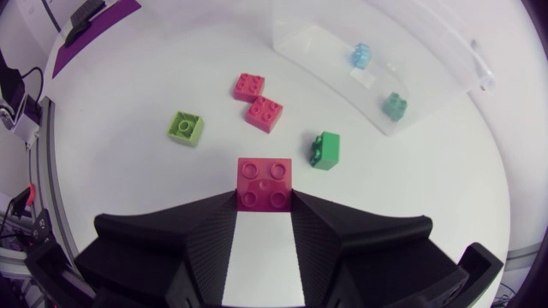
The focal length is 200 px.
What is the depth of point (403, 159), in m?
0.22
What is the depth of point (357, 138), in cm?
23.1
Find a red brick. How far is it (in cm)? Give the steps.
Pixel: (265, 182)
Edges: (236, 184), (291, 184)
Size in the image = 291 - 236 = 55 px
Physical size ≈ 3.0 cm
Distance = focal length * physical size / size in the image = 200 * 3.0 / 55 = 10.9 cm
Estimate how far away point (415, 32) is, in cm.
37.5
